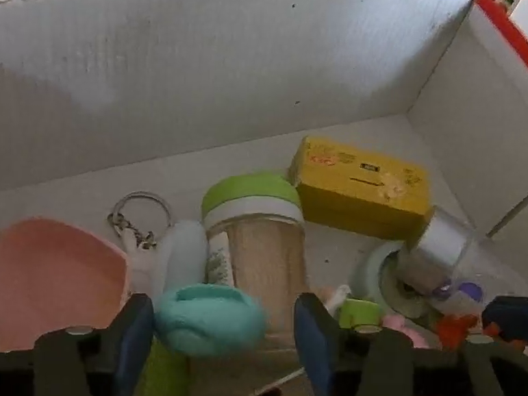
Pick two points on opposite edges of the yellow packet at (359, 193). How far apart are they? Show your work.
Physical span: about 4.3 cm
Endpoints: (349, 231), (371, 151)
Span in pixels = sqrt((371 - 349)^2 + (231 - 151)^2) = 83 px
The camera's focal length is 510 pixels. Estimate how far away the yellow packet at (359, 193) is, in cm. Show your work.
Distance = focal length * physical span / span in pixels = 510 * 4.3 / 83 = 26.4 cm
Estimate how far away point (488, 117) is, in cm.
25.9
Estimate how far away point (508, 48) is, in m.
0.23
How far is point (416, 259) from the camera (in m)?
0.21
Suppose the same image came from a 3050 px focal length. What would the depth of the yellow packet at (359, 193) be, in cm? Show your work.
Distance = focal length * physical span / span in pixels = 3050 * 4.3 / 83 = 158.0 cm
